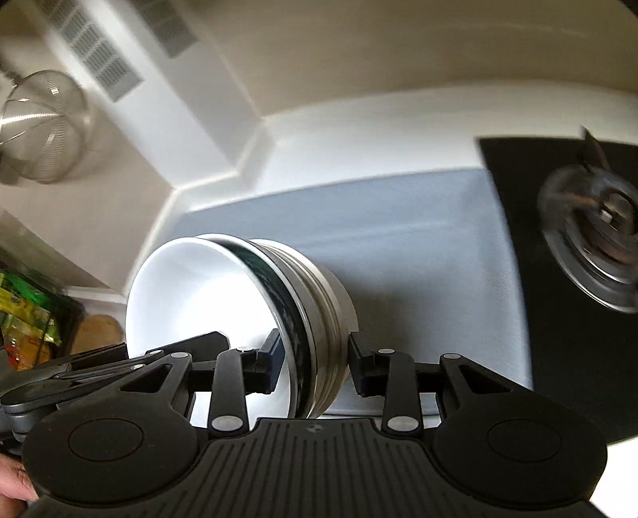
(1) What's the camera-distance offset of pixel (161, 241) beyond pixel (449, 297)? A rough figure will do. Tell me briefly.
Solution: Approximately 20 cm.
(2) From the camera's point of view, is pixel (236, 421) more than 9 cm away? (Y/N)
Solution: N
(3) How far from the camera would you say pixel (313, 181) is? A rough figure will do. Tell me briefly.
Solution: Looks like 45 cm.
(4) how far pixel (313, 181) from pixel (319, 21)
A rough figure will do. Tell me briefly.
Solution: Roughly 26 cm in a straight line.
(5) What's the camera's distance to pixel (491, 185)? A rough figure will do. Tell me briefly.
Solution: Looks like 31 cm.
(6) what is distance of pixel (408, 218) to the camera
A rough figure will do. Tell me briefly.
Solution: I'd say 34 cm.
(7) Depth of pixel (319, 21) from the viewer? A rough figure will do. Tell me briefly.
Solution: Depth: 32 cm.
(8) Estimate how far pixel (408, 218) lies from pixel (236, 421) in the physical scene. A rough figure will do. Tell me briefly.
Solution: I get 32 cm.
